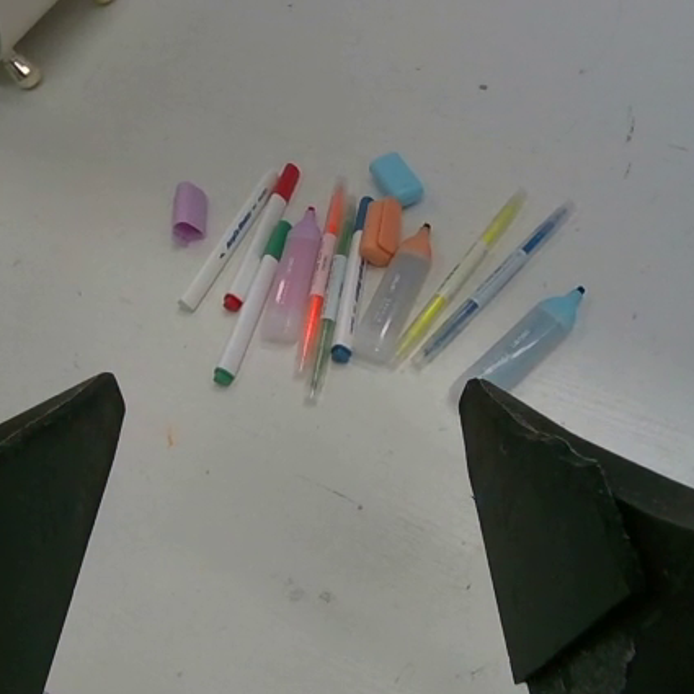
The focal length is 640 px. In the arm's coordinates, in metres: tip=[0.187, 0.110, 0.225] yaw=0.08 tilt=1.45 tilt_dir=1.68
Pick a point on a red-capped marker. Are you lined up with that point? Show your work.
Red-capped marker: pixel (289, 178)
Where the gripper would land if lowered vertically: (377, 570)
Error right in the image ≈ -0.052 m
Error up in the image ≈ 0.267 m
Image right, in the arm's axes = (cos(yaw), sin(yaw)) = (cos(0.08), sin(0.08)) = (0.997, 0.080)
Image up, in the arm's axes = (-sin(yaw), cos(yaw)) = (-0.080, 0.997)
Move = error right × image right + error up × image up = -0.052 × (0.997, 0.080) + 0.267 × (-0.080, 0.997) = (-0.073, 0.262) m
Goal = tip + move = (0.187, 0.110) + (-0.073, 0.262) = (0.114, 0.372) m
Length of the move = √((-0.073)² + 0.262²) = 0.272 m
Lined up (within 0.02 m)? 0.272 ≥ 0.02, so no
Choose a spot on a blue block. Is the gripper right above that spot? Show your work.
Blue block: pixel (394, 178)
Where the gripper would land if lowered vertically: (377, 570)
Error right in the image ≈ 0.023 m
Error up in the image ≈ 0.248 m
Image right, in the arm's axes = (cos(yaw), sin(yaw)) = (cos(0.08), sin(0.08)) = (0.997, 0.080)
Image up, in the arm's axes = (-sin(yaw), cos(yaw)) = (-0.080, 0.997)
Move = error right × image right + error up × image up = 0.023 × (0.997, 0.080) + 0.248 × (-0.080, 0.997) = (0.003, 0.249) m
Goal = tip + move = (0.187, 0.110) + (0.003, 0.249) = (0.190, 0.359) m
Length of the move = √(0.003² + 0.249²) = 0.249 m
Lined up (within 0.02 m)? 0.249 ≥ 0.02, so no
